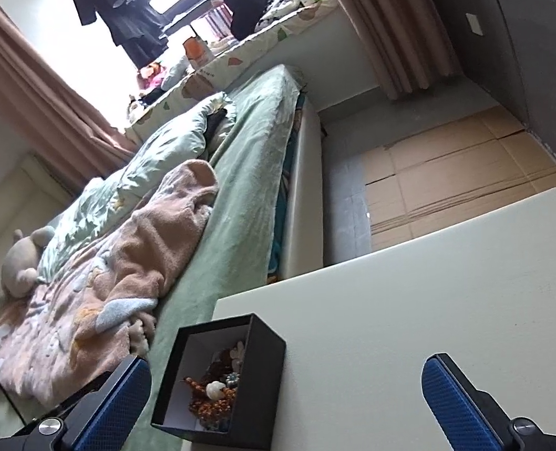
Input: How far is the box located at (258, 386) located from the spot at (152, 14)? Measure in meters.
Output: 2.54 meters
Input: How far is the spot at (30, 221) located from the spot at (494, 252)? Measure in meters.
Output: 2.62 meters
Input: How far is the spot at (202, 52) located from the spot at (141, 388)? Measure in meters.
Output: 1.93 meters
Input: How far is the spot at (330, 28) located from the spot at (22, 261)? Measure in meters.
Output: 1.90 meters
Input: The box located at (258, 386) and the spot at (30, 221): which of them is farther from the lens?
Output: the spot at (30, 221)
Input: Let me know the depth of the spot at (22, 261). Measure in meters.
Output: 1.22 meters
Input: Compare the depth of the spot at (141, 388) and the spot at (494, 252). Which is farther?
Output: the spot at (494, 252)
